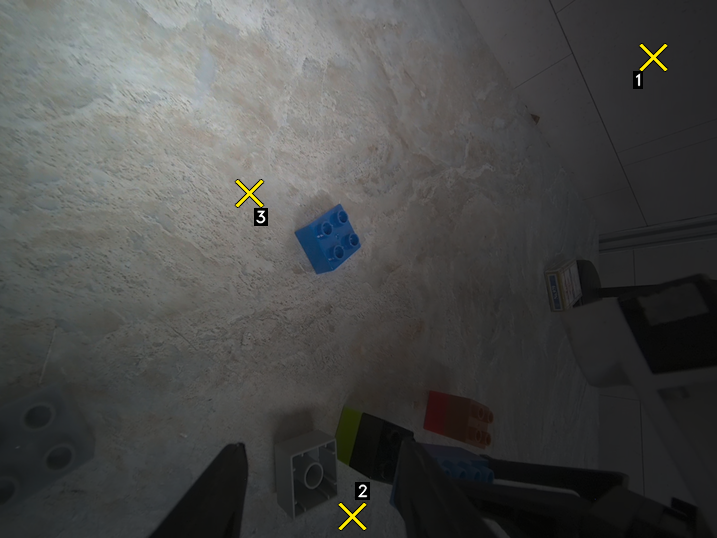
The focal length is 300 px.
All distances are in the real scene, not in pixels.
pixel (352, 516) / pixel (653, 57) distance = 23.8 inches
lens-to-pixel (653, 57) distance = 17.4 inches
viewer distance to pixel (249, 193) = 6.9 inches
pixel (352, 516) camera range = 7.7 inches
